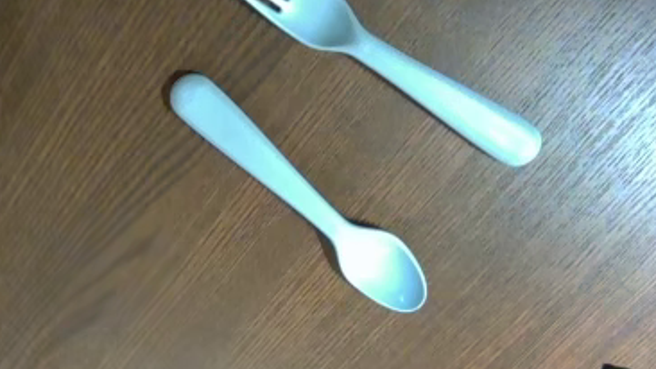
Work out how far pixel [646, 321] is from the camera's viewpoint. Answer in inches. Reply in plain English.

The camera is 13 in from pixel [646, 321].

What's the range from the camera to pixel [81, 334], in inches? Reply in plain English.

It's roughly 12 in from the lens.

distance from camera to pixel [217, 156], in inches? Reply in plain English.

The depth is 11 in.

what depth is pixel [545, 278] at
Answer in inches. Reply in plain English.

12 in from the camera.

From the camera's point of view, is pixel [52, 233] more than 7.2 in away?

yes

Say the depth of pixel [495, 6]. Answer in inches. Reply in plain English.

10 in.

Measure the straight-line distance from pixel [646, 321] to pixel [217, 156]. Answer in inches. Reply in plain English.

Approximately 10 in.

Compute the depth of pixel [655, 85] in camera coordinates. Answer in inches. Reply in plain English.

I'd say 11 in.

